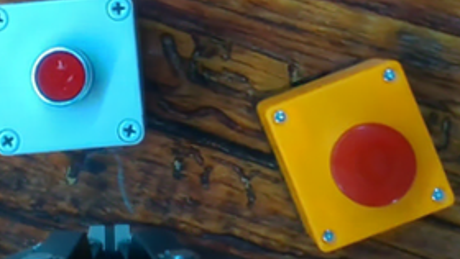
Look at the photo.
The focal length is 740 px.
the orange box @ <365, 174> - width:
0.073 metres
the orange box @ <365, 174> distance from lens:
0.352 metres
